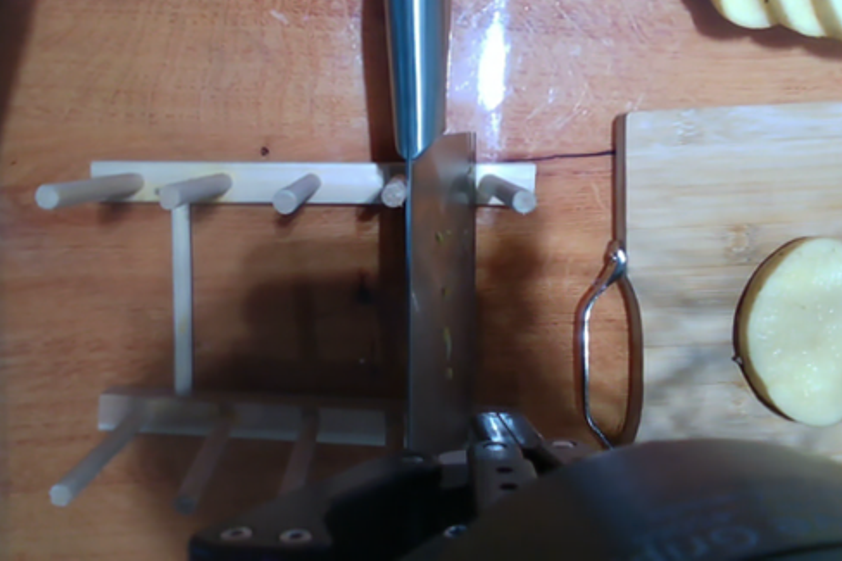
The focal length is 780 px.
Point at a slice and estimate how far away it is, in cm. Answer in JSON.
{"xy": [810, 313], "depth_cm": 35.4}
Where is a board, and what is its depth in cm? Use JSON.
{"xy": [747, 178], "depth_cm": 36.2}
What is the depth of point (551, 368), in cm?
39.3
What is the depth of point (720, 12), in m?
0.349
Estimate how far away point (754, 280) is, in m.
0.363
